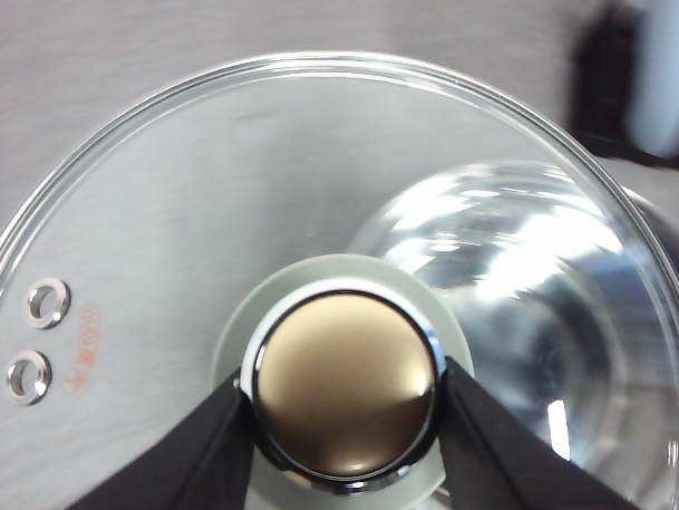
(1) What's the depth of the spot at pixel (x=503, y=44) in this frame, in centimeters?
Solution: Somewhere near 53.2 centimeters.
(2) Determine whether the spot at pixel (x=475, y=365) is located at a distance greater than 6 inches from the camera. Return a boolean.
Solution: true
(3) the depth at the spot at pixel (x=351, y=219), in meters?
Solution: Depth: 0.468 meters.
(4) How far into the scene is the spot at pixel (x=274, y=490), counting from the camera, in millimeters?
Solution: 112 millimeters or so.
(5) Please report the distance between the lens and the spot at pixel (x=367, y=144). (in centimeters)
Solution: The depth is 49.4 centimeters.
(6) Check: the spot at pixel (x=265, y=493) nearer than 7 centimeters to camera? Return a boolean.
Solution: false
